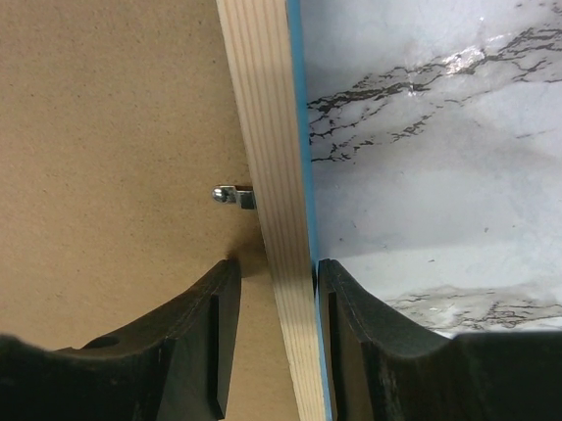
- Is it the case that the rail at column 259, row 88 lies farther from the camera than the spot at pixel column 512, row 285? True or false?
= False
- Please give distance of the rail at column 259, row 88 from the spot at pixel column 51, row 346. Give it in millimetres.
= 202
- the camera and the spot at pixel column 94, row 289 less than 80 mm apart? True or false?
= False
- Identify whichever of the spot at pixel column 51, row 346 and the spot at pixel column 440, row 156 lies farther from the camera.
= spot at pixel column 51, row 346
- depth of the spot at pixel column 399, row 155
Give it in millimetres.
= 122
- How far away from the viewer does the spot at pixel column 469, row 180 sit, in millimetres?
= 125
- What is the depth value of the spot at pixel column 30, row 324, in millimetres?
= 210
